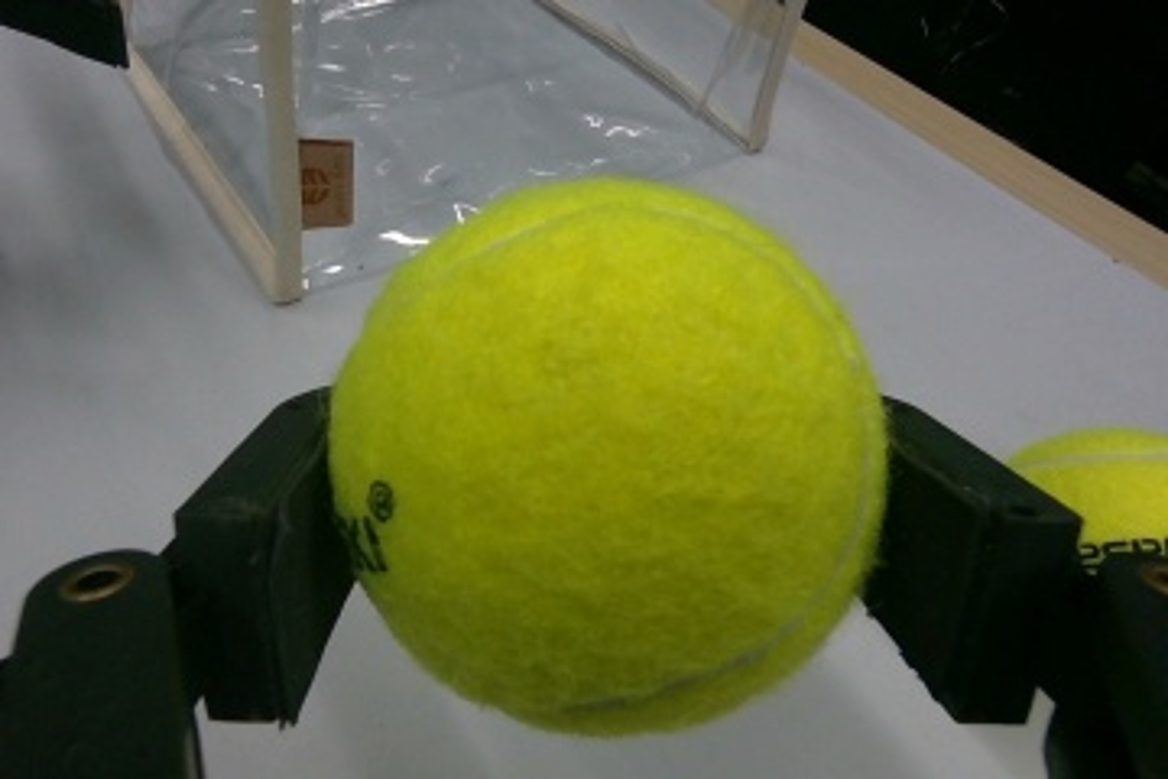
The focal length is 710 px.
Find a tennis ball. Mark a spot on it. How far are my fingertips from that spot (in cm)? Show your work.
Where the fingertips would meet: at (586, 429), depth ≈ 11.2 cm
Tennis ball: at (605, 433), depth ≈ 6.3 cm
Ahead = object depth - fingertip depth = 6.3 - 11.2 = -4.9 cm
Right of the fingertips ≈ -0.2 cm
Down from the fingertips ≈ -0.3 cm
Straight-line distance = sqrt(ahead^2 + right^2 + down^2) = sqrt((-4.9)^2 + (-0.2)^2 + (-0.3)^2) = 4.9 cm
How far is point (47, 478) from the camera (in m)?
0.199
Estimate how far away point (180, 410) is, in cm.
21.8
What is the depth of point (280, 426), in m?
0.084
